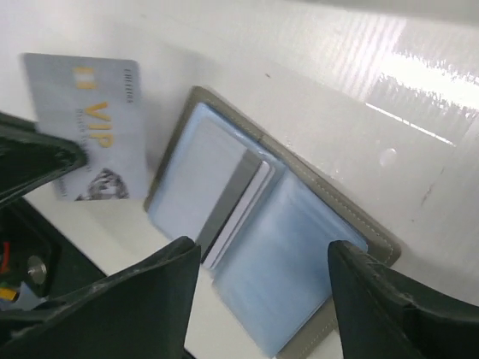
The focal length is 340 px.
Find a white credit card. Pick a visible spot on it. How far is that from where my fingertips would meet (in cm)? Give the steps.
Where the fingertips would meet: pixel (262, 244), depth ~ 14.9 cm
White credit card: pixel (86, 98), depth ~ 17.9 cm
Forward = object depth - fingertip depth = 17.9 - 14.9 = 3.0 cm
Right of the fingertips ~ -9.5 cm
Down from the fingertips ~ -7.4 cm
Total distance = sqrt(forward**2 + right**2 + down**2) = sqrt(3.0**2 + (-9.5)**2 + (-7.4)**2) = 12.4 cm
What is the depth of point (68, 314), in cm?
6.0
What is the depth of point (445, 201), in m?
0.16
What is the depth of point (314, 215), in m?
0.18
